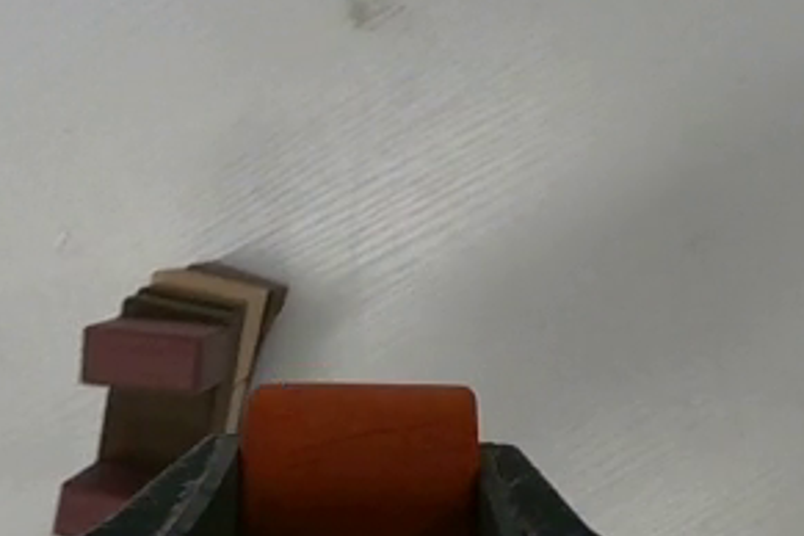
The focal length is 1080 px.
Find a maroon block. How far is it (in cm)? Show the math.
Position in the image: (128, 352)
Endpoints: (154, 390), (159, 321)
Size in pixels = √((159 - 154)² + (390 - 321)²) = 69 px
Actual size ≈ 1.7 cm
Distance = focal length × actual size / size in pixels = 1080 × 1.7 / 69 = 26.6 cm
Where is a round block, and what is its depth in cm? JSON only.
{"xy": [363, 473], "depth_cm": 13.5}
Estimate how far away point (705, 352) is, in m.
0.369
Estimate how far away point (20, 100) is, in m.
0.376
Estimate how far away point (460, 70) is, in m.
0.365
